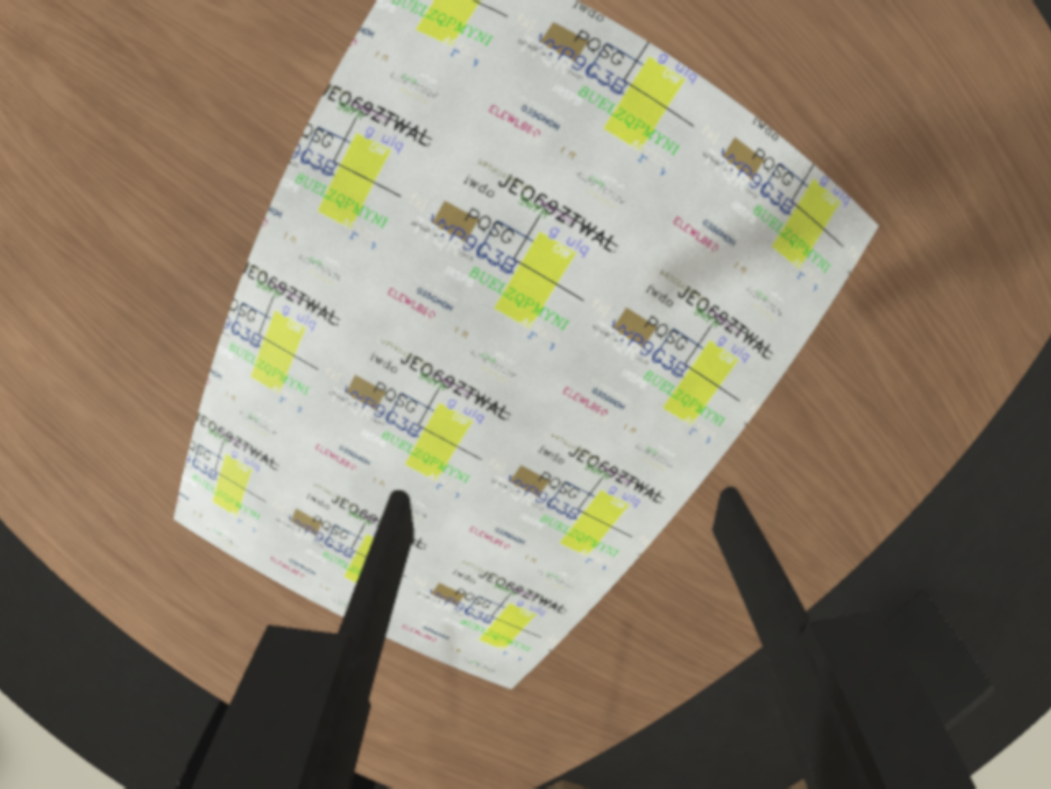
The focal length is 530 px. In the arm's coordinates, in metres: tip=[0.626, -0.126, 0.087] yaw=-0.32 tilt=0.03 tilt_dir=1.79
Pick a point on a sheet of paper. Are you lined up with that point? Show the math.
Sheet of paper: at (504, 319)
Where the gripper would land: (556, 394)
Error right in the picture ≈ -0.019 m
Error up in the picture ≈ 0.029 m
Picture right, in the arm's axes = (cos(yaw), sin(yaw)) = (cos(-0.32), sin(-0.32)) = (0.949, -0.315)
Picture up, in the arm's axes = (-sin(yaw), cos(yaw)) = (0.315, 0.949)
Move = error right · picture right + error up · picture up = -0.019 · (0.949, -0.315) + 0.029 · (0.315, 0.949) = (-0.009, 0.034) m
Target = tip + move = (0.626, -0.126) + (-0.009, 0.034) = (0.617, -0.092) m
Distance to move = √((-0.009)² + 0.034²) = 0.035 m
Lined up (within 0.02 m)? 0.035 ≥ 0.02, so no
